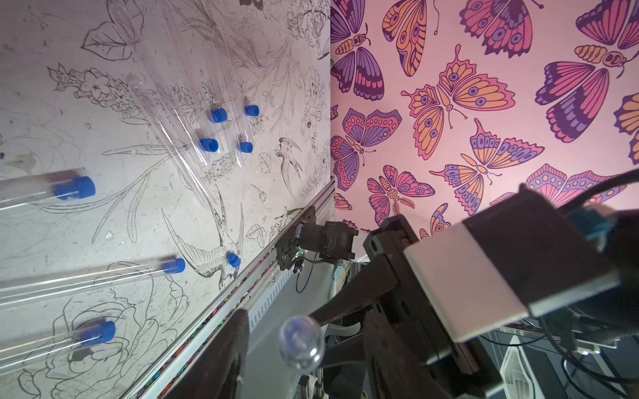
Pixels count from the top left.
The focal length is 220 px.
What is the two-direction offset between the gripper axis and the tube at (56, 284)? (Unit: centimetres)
Left by 20 centimeters, then down by 5 centimeters
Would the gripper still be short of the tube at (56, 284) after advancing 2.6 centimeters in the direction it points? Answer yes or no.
Yes
